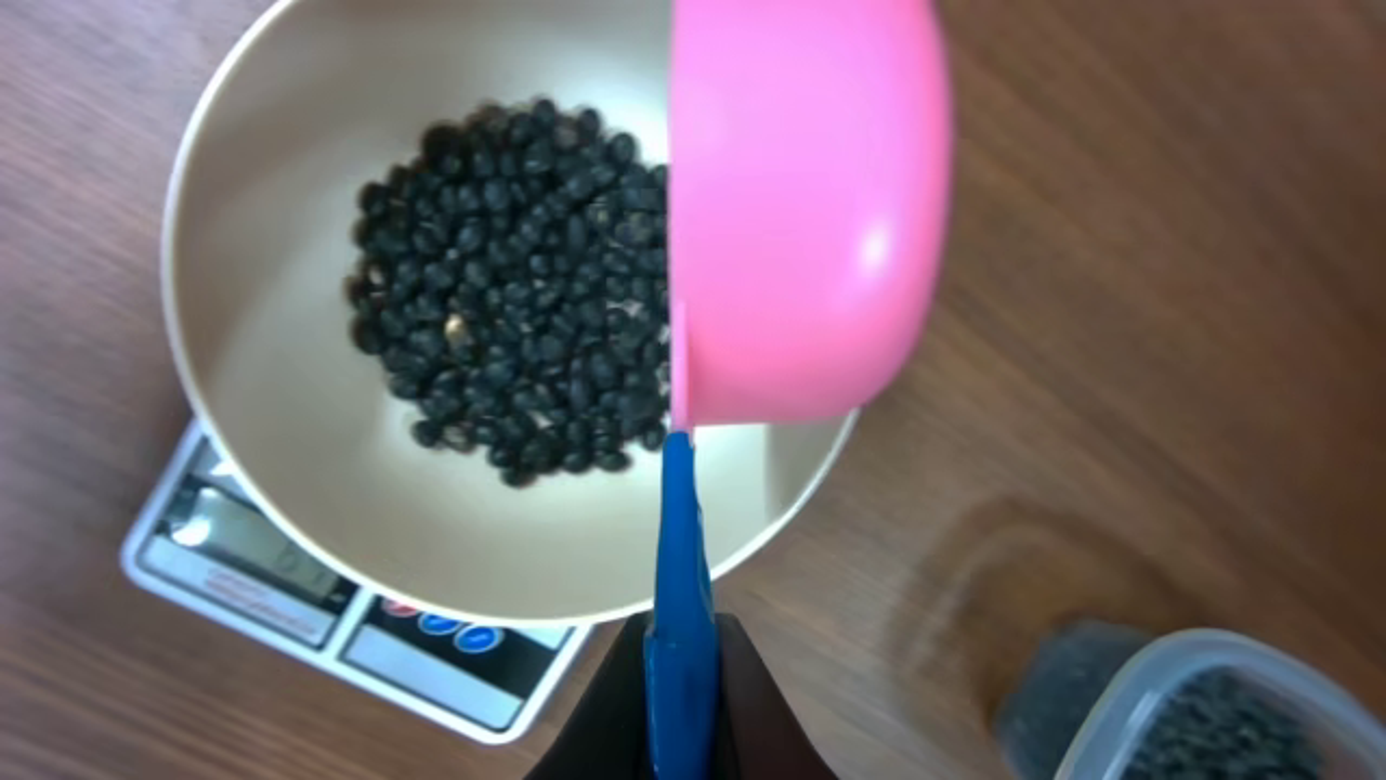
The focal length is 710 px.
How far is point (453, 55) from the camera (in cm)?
19.0
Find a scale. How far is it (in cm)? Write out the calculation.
Pixel: (468, 672)
Edge pixels: (153, 496), (545, 700)
Apparent size = √((545 − 153)² + (700 − 496)²) = 442 px
Physical size ≈ 15.1 cm
Depth = focal length × physical size ÷ apparent size = 710 × 15.1 ÷ 442 = 24.3 cm
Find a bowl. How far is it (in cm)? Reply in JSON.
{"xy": [349, 72], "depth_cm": 17.7}
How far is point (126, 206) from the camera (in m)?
0.24
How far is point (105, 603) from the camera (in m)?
0.25
